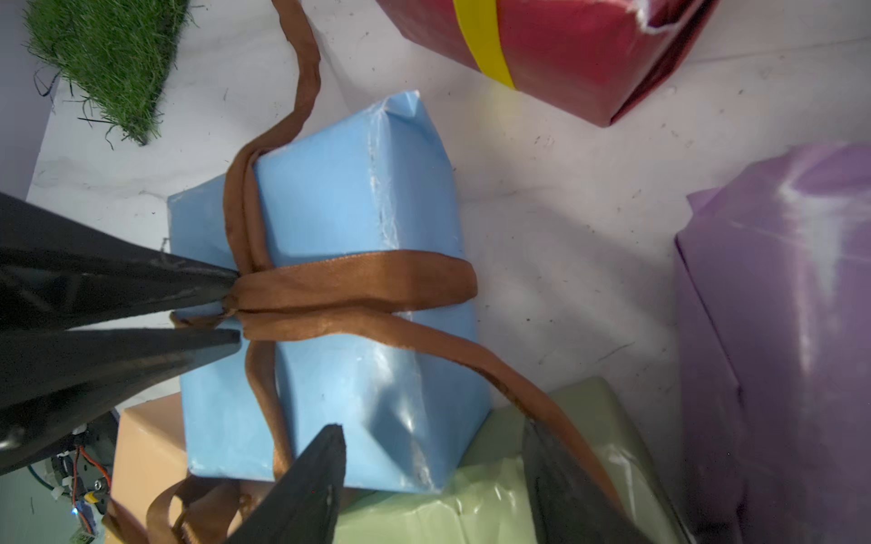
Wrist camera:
To place a cup beside the brown ribbon at pixel column 343, row 295 on the side away from the yellow ribbon at pixel column 476, row 21, should it go right or left of the brown ribbon at pixel column 343, row 295 in the image?
=> left
If a waterline drawn on the image rose steadily from its bottom edge, which of the yellow ribbon at pixel column 476, row 21 or the brown ribbon at pixel column 343, row 295 would it reach first?
=> the brown ribbon
If the robot exchanged the positions of the brown ribbon at pixel column 343, row 295 and the yellow ribbon at pixel column 476, row 21, would the yellow ribbon at pixel column 476, row 21 appear on the right or left of the brown ribbon at pixel column 343, row 295?
=> left
